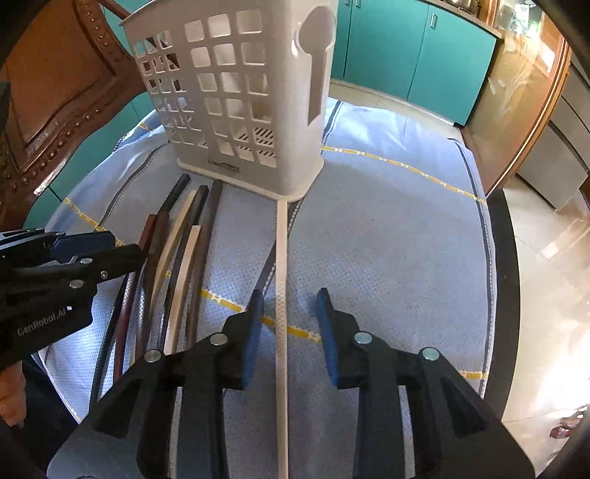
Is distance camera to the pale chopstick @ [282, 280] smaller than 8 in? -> yes
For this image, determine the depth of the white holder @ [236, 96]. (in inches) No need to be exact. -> 4 in
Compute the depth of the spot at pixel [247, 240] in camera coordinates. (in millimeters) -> 160 mm
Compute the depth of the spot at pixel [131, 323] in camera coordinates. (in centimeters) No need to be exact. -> 13 cm
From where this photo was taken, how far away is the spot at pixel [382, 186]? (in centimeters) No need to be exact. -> 18 cm
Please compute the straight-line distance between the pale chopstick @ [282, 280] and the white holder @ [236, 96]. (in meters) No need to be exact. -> 0.12 m
